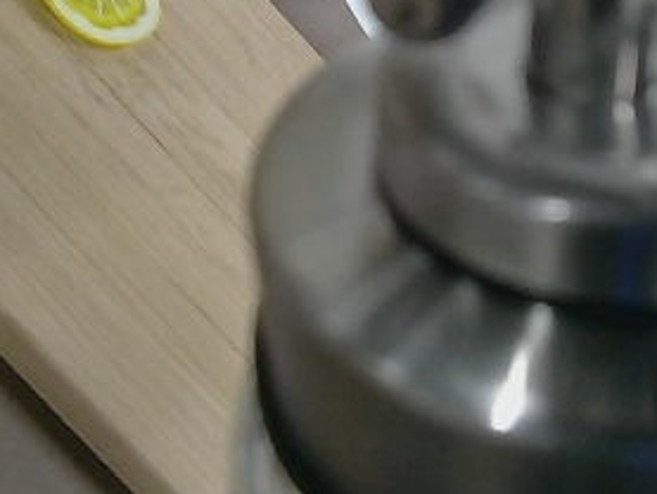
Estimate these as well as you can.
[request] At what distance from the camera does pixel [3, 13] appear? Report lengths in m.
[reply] About 0.447m
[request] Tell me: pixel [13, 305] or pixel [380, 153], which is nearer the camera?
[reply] Pixel [380, 153]
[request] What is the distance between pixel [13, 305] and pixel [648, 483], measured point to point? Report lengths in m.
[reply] About 0.305m
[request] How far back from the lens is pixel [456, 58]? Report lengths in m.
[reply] About 0.133m
